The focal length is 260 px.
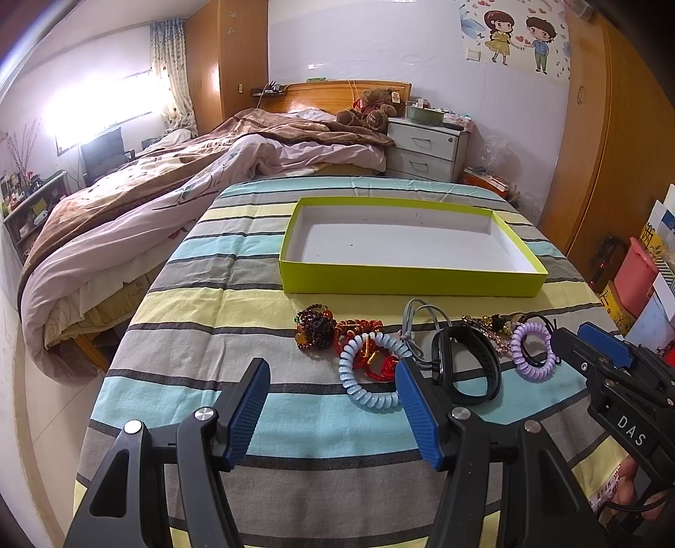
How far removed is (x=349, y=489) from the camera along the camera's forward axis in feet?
0.375

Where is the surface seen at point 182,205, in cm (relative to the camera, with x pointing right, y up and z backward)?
(-39.2, 23.1, -55.3)

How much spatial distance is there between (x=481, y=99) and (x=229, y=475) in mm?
1925

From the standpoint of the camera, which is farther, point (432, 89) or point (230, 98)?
point (230, 98)

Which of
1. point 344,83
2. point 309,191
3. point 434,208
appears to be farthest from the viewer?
point 344,83

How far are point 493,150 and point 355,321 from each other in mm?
1681

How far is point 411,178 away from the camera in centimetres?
128.5

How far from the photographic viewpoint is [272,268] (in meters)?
0.257

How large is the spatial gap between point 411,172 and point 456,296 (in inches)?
49.94

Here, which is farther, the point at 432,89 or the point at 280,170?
the point at 432,89

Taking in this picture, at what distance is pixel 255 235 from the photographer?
1.007ft

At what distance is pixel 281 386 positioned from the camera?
0.164 metres

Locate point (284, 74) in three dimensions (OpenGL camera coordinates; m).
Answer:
(-0.464, 2.051, -1.724)

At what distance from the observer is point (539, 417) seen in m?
0.133

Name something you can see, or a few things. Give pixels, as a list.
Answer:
- grey cord (416,316)

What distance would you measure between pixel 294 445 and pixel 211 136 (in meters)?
2.264

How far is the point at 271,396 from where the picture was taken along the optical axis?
0.517ft

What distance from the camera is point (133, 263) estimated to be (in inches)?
19.56
